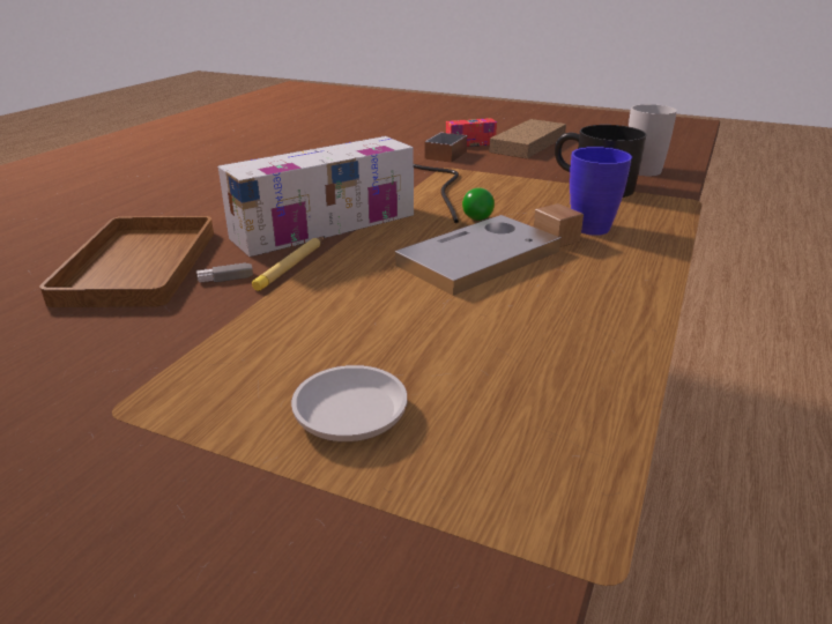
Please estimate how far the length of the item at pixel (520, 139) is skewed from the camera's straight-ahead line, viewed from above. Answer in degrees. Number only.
33
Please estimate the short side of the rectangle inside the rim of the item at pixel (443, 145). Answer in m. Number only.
0.04
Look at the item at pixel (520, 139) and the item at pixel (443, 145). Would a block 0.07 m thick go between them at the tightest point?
no
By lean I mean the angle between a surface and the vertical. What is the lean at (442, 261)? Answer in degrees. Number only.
90
